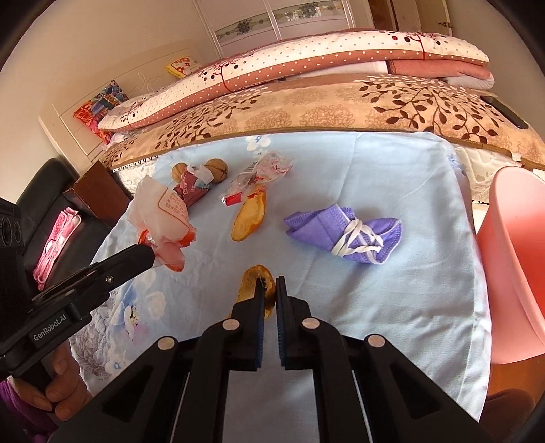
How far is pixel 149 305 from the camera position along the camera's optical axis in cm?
18.9

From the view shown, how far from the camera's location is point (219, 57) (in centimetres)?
201.9

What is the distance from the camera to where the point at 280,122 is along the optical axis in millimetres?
384

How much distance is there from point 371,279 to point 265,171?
0.137 m

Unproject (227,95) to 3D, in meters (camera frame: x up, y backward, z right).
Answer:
(0.455, -0.587, -0.144)

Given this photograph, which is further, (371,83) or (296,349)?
(371,83)

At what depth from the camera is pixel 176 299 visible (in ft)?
0.610

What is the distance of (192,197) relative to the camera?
252 millimetres

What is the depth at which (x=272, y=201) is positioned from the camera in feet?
0.759

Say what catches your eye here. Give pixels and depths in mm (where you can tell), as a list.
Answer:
- black seat (47,211)
- dark wooden stand (99,194): 668 mm
- orange-brown peel (252,281): 115 mm
- purple face mask (344,233): 153 mm
- pink bin (517,266)
- clear wrapper (258,177)

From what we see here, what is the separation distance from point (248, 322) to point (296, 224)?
10.6 centimetres

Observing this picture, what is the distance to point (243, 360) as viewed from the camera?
65mm

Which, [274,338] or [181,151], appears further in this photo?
[181,151]

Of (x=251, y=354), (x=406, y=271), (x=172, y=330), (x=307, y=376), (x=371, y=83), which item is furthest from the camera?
(x=371, y=83)

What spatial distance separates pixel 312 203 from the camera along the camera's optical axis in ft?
0.697

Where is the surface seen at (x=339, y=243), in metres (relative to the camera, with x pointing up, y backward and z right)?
(-0.009, -0.154, 0.052)

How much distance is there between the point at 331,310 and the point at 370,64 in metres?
0.615

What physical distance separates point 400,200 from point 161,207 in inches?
8.45
